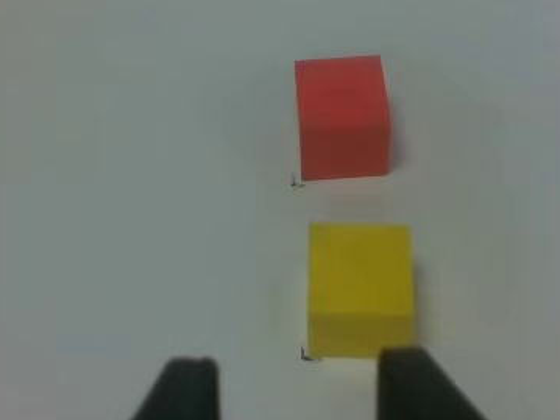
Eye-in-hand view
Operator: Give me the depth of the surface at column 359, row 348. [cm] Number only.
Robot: 37.9
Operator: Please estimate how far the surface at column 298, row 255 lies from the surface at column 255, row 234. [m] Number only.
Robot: 0.022
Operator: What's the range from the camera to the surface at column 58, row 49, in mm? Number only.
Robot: 495
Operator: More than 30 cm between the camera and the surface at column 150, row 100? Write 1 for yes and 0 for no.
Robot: 1
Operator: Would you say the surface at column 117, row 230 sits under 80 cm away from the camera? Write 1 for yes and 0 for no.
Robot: 1
